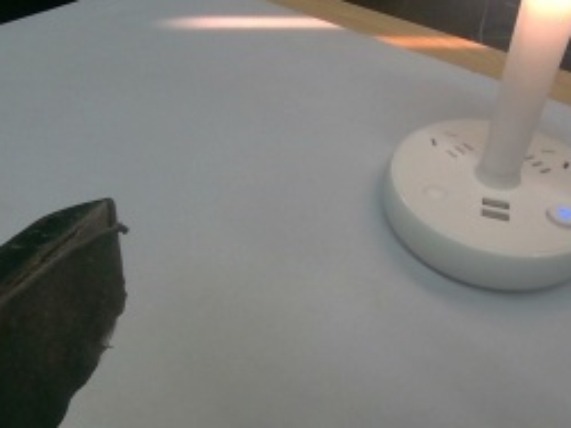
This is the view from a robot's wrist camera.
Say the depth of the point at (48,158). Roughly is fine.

33 cm

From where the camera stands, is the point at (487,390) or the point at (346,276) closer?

the point at (487,390)

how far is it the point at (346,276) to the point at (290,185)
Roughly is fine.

8 cm

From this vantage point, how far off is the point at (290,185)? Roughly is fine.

30 cm

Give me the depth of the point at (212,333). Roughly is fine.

23 cm

